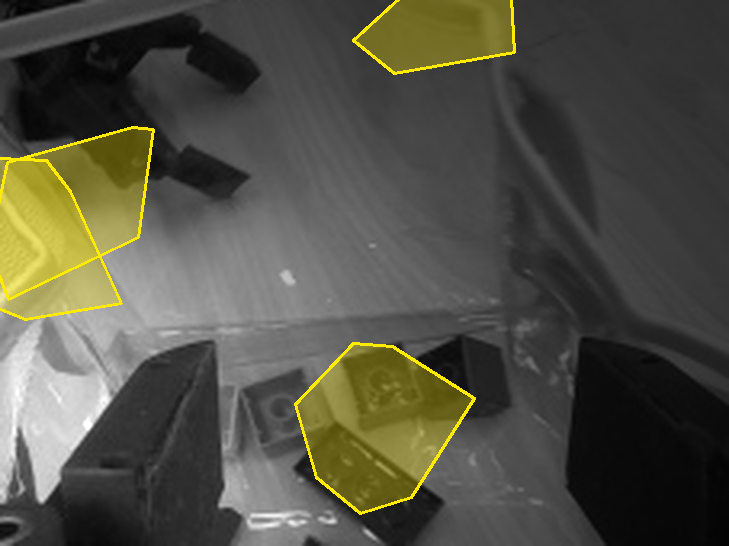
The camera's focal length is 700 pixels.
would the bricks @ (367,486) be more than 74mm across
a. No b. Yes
a
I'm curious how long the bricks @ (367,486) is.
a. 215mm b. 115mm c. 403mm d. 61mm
d
